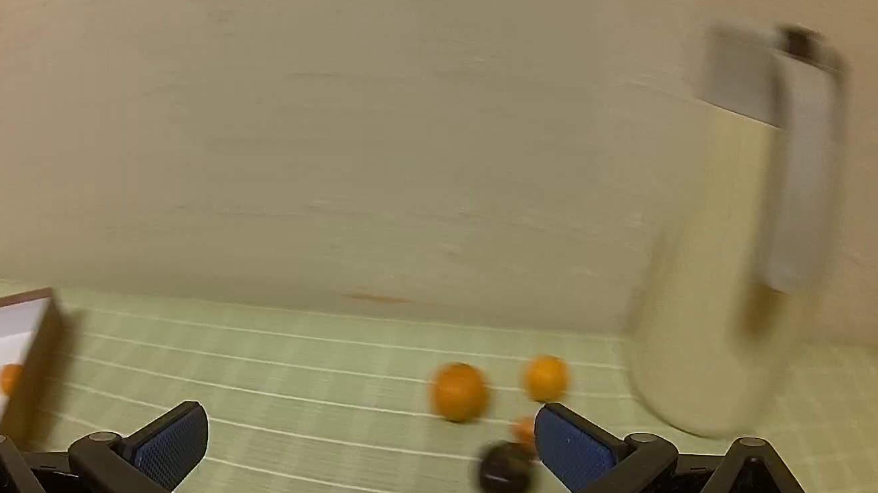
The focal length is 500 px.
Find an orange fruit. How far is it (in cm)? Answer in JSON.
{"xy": [460, 390], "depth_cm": 30.8}
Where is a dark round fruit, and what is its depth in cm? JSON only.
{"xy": [505, 471], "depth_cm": 25.9}
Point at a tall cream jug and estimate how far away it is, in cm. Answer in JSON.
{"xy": [727, 299], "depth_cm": 23.3}
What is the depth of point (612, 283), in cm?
38.5
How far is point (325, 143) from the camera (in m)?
0.382
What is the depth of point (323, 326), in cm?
41.9
